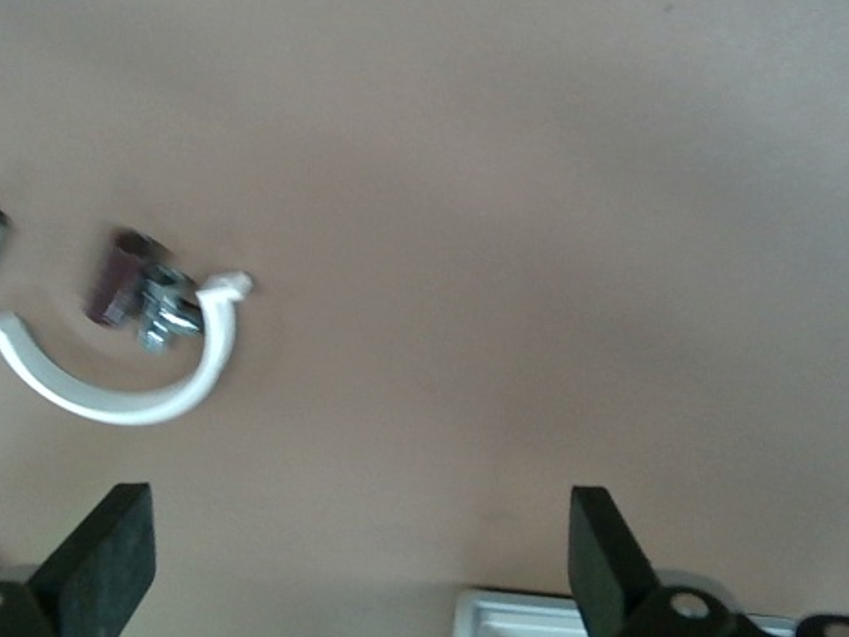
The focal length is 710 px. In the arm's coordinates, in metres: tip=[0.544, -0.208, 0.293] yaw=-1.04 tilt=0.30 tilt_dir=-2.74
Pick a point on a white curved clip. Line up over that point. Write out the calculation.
White curved clip: at (4, 331)
Going straight down, the gripper lands at: (407, 176)
Gap right in the picture: about -0.279 m
Gap up in the picture: about -0.106 m
Picture right, in the arm's axes = (cos(yaw), sin(yaw)) = (cos(-1.04), sin(-1.04)) = (0.506, -0.862)
Picture up, in the arm's axes = (-sin(yaw), cos(yaw)) = (0.862, 0.506)
Move = gap right * picture right + gap up * picture up = -0.279 * (0.506, -0.862) + (-0.106) * (0.862, 0.506) = (-0.233, 0.187) m
New position = tip + move = (0.544, -0.208) + (-0.233, 0.187) = (0.311, -0.021) m
Distance to move = sqrt((-0.233)^2 + 0.187^2) = 0.299 m
Lined up to begin with (within 0.02 m)? 0.299 >= 0.02, so no
